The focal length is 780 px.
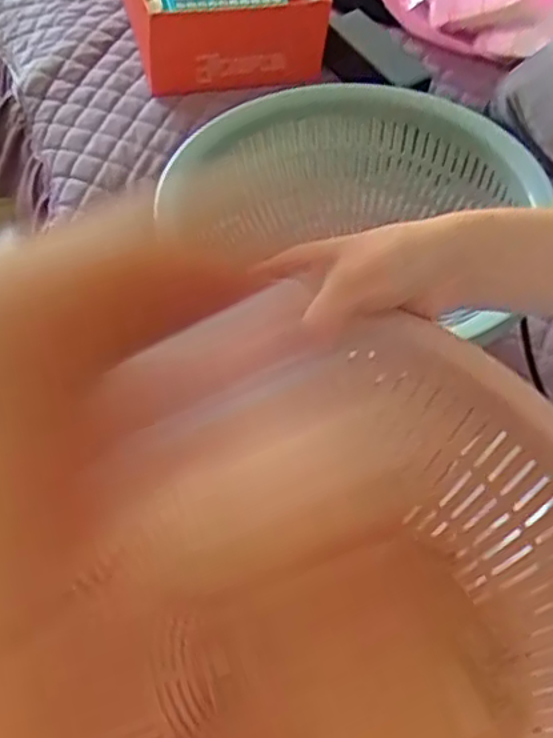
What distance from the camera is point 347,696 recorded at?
0.389 m

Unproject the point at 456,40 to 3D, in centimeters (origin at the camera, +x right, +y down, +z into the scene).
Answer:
(20.3, -37.1, 86.3)

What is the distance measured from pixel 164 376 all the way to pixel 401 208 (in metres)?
0.361

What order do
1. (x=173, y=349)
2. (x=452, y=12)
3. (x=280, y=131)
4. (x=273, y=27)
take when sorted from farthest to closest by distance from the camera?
(x=452, y=12) → (x=273, y=27) → (x=280, y=131) → (x=173, y=349)

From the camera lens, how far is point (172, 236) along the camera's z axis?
643 mm

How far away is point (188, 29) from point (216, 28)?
0.029 metres

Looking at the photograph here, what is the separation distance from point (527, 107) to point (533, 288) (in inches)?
14.72

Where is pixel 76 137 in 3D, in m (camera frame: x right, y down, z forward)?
(-0.201, -0.233, 0.772)

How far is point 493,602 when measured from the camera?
1.329ft

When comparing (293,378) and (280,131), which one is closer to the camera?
(293,378)

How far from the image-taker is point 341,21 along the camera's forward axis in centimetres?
86.8

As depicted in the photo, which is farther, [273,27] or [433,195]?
[273,27]

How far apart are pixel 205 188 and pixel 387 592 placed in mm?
353

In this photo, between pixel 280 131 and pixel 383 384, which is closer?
pixel 383 384

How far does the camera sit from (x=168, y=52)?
0.747 m

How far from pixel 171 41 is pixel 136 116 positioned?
84 millimetres

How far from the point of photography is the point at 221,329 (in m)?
0.386

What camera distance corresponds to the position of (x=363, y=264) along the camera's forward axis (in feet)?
1.273

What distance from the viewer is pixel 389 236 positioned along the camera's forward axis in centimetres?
39.9

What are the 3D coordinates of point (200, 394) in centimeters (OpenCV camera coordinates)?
(-3.9, 1.3, 39.8)

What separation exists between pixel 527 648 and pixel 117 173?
1.847ft

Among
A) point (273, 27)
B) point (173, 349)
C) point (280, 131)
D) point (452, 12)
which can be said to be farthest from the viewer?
point (452, 12)

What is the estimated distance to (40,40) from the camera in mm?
841
